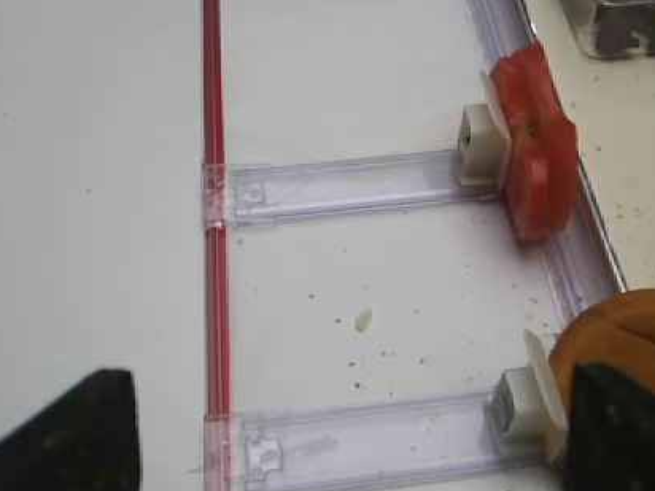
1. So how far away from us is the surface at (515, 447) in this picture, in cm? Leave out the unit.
29.3
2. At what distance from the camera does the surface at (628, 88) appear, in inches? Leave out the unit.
15.2
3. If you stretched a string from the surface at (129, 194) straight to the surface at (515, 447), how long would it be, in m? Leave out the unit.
0.202
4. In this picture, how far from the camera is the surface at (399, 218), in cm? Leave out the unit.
35.4
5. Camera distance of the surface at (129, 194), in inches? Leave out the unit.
14.2
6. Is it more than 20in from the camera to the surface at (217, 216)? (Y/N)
N
